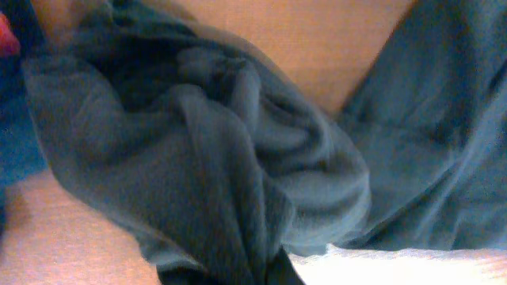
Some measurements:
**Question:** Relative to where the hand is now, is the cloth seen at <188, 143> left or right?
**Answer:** left

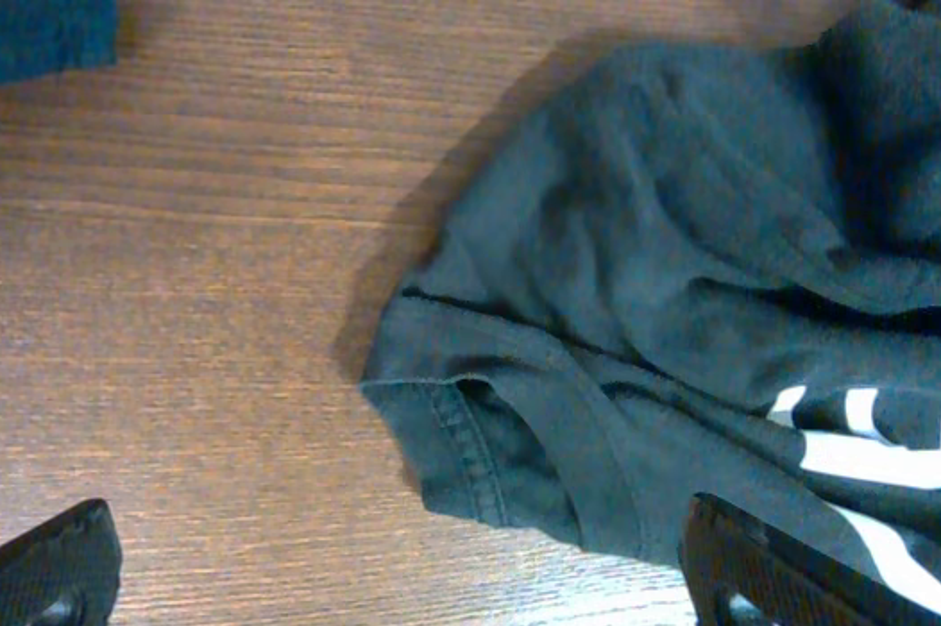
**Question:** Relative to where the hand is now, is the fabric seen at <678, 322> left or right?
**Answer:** right

